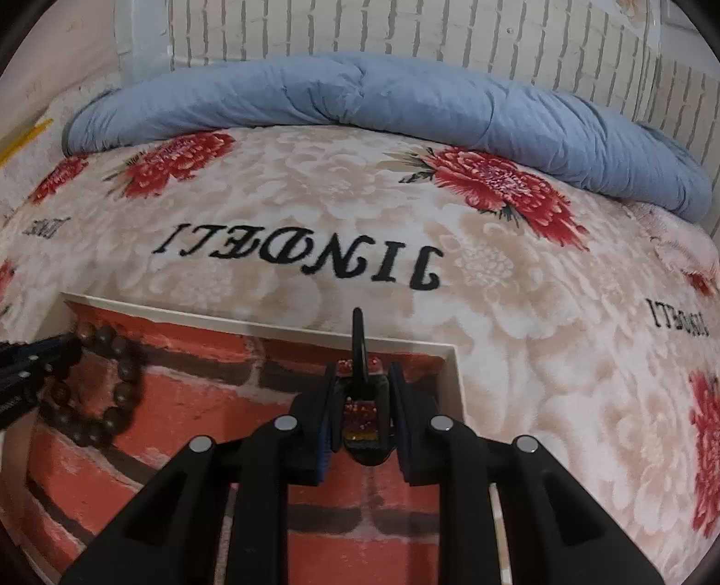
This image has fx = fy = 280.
Q1. What's the camera depth reading for pixel 408,364, in meters? Format: JSON
A1. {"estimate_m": 0.165}

Q2. Guess how far pixel 196,308 is from the lens. Use meters. Format: JSON
A2. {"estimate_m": 0.195}

Q3. Could you check which is nearer to the camera, pixel 156,376 or pixel 348,82? Format: JSON
A3. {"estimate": "pixel 156,376"}

Q4. Give the depth of pixel 487,108 relative to the camera. Use meters. Format: JSON
A4. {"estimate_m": 0.409}

Q5. does pixel 342,458 sit further than 0.09 meters away from the lens
Format: JSON
A5. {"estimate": true}

Q6. From where this photo was taken, how far away is pixel 165,271, in meters? Format: JSON
A6. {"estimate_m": 0.217}

Q7. I need the actual distance from pixel 342,458 to pixel 156,376, not the on-screen one. Use meters. Format: JSON
A7. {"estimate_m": 0.135}

